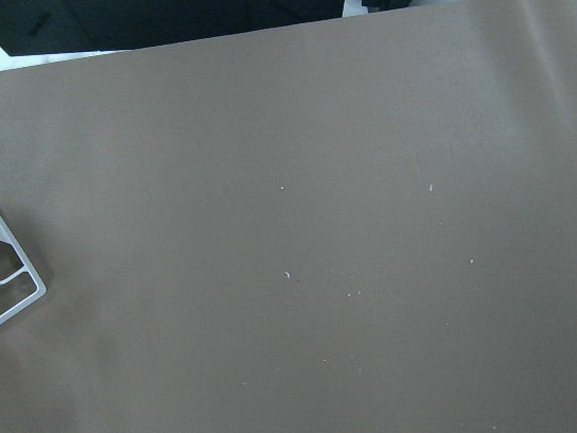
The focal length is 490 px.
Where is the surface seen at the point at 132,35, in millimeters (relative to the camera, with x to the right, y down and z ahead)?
(-177, -205, 568)

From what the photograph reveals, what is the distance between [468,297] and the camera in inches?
18.05

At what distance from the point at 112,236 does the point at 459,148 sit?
35.3cm

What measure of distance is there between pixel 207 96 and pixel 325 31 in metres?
0.14

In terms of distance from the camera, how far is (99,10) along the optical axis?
526 mm

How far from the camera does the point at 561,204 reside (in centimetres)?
48.1

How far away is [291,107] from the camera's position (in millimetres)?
509

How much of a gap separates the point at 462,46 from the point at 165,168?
33.7 centimetres

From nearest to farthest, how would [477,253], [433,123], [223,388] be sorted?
[223,388], [477,253], [433,123]

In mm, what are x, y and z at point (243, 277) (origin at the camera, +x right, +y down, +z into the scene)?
(-42, 58, 465)

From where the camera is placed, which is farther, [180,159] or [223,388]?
[180,159]

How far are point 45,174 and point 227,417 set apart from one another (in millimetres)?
293

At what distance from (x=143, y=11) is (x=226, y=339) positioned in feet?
1.16

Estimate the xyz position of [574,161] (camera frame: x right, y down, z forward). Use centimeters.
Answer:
(28.8, -5.5, 49.3)

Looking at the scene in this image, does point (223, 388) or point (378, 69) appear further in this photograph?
point (378, 69)

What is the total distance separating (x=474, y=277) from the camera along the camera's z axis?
0.46 meters

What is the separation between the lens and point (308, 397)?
0.44 m

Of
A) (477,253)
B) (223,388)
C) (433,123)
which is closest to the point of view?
(223,388)

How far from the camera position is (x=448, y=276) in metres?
0.46

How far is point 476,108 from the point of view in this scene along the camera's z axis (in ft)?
1.67

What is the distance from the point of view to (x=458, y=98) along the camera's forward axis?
0.51m

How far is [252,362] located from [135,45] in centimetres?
38.8
